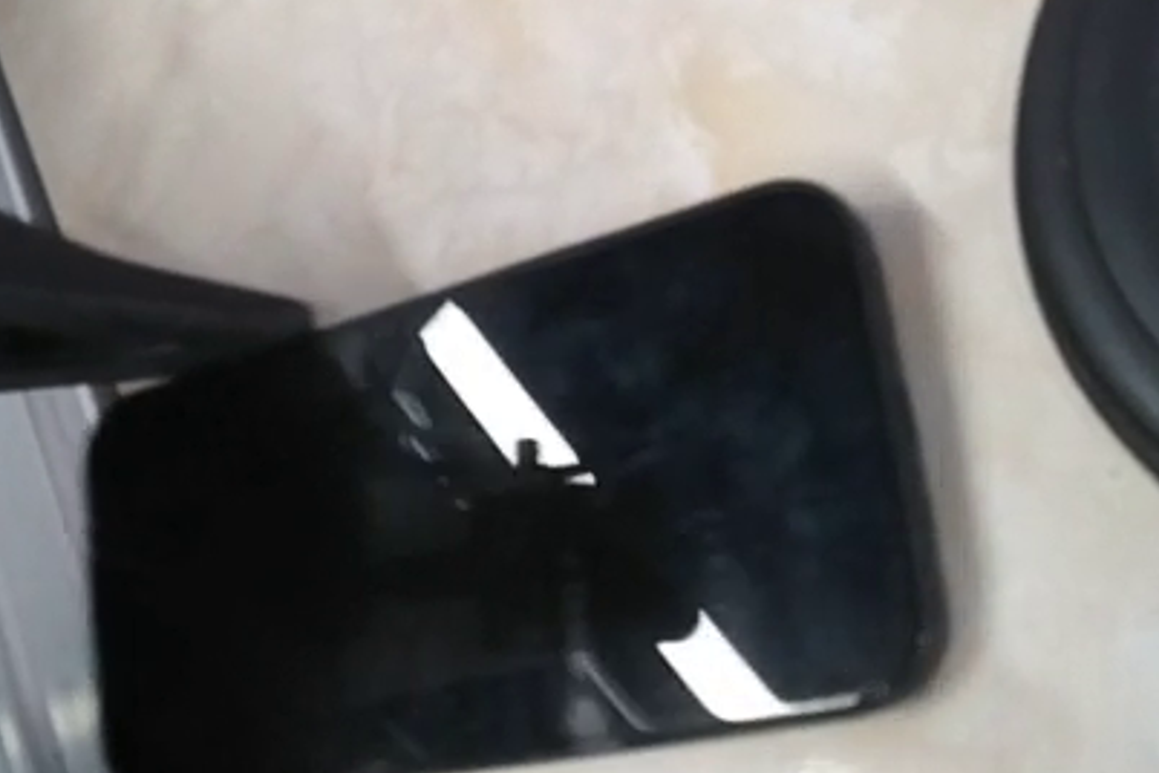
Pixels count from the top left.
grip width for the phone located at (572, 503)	2.8in
